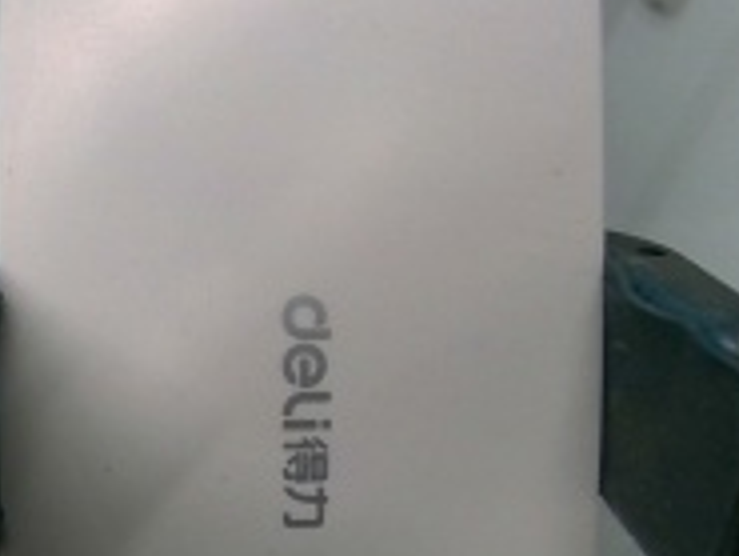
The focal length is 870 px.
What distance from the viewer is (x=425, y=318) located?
9.8 cm

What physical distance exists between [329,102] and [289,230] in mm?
15

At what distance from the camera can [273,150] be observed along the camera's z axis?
9.7 cm

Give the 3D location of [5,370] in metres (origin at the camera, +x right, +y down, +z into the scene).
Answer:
(-0.040, 0.010, 0.092)

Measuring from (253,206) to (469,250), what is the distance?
0.080 feet

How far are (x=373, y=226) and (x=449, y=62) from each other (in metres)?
0.02

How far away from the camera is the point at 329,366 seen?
0.10 m

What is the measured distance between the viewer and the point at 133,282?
94 mm

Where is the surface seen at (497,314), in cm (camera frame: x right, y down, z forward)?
(1.4, 0.4, 10.0)

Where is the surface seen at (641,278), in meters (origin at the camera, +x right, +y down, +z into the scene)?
(0.028, 0.000, 0.097)

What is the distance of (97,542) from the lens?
92 millimetres

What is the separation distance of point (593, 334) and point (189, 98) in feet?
0.17

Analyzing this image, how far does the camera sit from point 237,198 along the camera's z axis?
9.6 cm

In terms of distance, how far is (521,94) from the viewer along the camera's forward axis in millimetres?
101

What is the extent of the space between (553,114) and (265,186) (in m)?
0.03

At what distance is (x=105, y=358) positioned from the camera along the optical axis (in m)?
0.09

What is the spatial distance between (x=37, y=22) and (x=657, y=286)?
0.238ft

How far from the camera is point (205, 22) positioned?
0.319 feet
